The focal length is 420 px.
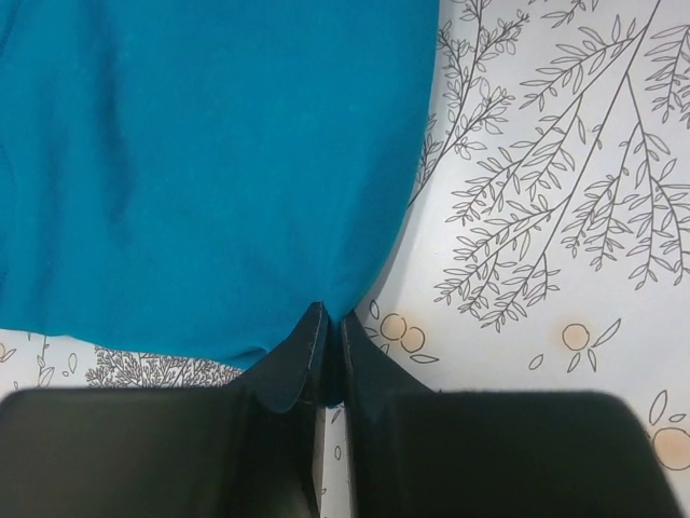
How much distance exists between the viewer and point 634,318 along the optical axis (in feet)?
0.427

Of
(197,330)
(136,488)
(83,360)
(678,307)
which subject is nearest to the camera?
(136,488)

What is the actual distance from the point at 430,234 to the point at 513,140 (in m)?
0.041

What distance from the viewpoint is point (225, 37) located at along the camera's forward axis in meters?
0.163

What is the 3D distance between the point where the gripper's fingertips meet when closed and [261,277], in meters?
0.029

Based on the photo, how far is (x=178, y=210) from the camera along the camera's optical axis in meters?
0.164

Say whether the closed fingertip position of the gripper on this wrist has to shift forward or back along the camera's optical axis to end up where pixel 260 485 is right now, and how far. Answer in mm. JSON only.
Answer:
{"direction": "back", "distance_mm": 97}

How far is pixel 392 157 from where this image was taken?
0.144 meters

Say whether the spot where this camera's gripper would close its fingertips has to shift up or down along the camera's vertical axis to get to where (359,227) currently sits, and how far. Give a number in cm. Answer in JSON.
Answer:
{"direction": "up", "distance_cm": 3.0}

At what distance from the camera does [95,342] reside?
17.4cm

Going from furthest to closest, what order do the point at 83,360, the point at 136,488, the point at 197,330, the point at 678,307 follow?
the point at 83,360
the point at 197,330
the point at 678,307
the point at 136,488

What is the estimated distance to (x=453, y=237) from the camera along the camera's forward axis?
5.71 inches

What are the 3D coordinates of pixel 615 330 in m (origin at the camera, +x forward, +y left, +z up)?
(0.131, -0.087, -0.021)

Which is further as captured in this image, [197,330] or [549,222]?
[197,330]

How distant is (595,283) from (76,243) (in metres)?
0.196

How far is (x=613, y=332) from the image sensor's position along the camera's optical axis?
131mm

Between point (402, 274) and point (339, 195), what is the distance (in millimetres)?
35

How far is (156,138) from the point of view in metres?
0.169

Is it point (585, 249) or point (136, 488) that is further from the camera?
point (585, 249)

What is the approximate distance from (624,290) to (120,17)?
21.4 centimetres

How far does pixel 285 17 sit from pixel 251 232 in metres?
0.081

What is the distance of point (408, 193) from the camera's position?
0.144 meters

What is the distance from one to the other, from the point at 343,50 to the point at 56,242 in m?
0.142

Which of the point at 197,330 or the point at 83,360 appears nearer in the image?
the point at 197,330

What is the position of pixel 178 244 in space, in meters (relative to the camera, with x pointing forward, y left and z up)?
(0.163, 0.061, 0.007)

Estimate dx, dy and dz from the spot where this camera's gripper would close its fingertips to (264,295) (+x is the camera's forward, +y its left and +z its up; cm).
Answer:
(0.5, 2.5, 0.6)

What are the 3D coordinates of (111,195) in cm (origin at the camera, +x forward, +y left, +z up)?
(17.1, 9.2, 2.7)
